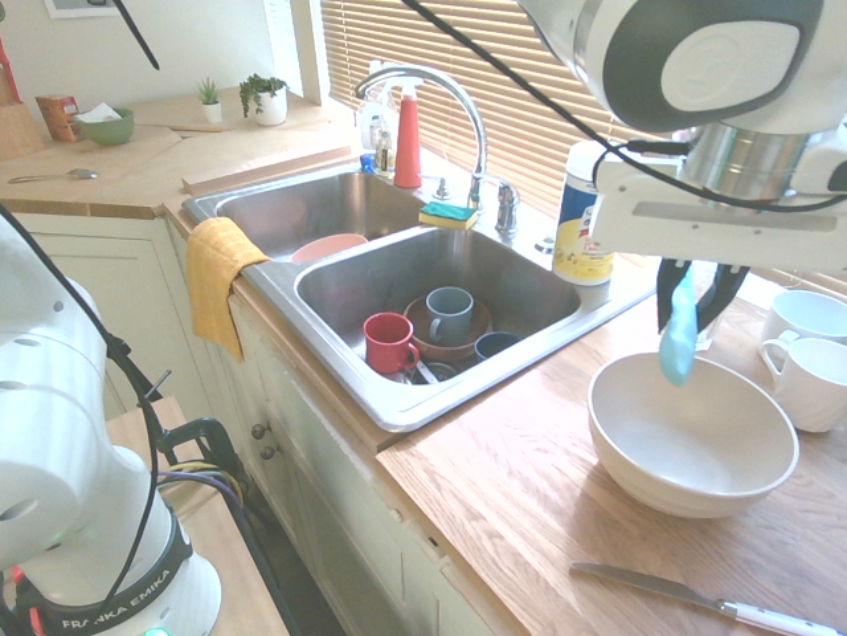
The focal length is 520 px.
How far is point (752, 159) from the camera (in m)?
0.336
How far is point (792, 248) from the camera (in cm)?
39.4
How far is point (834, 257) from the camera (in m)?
0.390
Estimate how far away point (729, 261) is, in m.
0.417
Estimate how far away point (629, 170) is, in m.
0.397
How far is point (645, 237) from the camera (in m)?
0.423
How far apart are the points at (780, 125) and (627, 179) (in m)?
0.100
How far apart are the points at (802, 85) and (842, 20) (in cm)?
3.5
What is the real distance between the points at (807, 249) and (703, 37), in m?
0.217
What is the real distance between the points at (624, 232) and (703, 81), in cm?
15.9
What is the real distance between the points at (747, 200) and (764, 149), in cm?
4.9
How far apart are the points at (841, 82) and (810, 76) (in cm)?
2.2
